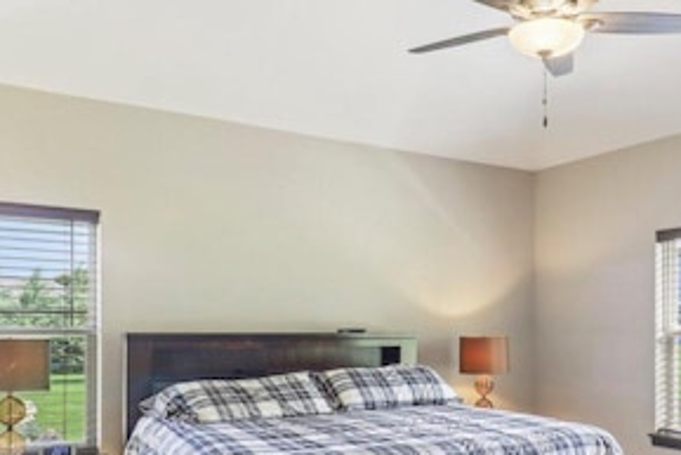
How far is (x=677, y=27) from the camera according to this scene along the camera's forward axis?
7.97ft

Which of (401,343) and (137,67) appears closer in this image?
(137,67)

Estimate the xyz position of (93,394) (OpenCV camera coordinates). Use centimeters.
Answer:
(-146, 103, 444)

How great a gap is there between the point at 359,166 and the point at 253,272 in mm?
1142

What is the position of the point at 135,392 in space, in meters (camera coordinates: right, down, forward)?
(-1.20, 1.00, 4.37)

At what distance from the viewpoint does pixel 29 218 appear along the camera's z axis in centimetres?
442

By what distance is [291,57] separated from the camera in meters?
4.26

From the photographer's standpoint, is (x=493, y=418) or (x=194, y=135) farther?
(x=194, y=135)

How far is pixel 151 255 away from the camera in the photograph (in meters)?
4.66

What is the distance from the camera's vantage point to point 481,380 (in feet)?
17.4

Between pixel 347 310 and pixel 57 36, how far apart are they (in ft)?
7.96

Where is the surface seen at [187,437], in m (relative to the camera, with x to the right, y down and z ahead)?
(-0.72, 1.01, 3.44)

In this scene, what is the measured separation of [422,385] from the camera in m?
4.53

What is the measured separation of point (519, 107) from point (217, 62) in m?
2.00

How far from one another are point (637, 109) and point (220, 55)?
103 inches

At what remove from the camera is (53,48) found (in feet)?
13.5

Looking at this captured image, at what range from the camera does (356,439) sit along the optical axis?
3.18 metres

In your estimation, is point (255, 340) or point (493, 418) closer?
point (493, 418)

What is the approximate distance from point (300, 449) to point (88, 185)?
2.38 meters

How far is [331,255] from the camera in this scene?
17.1 feet

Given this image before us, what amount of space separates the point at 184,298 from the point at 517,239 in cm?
282
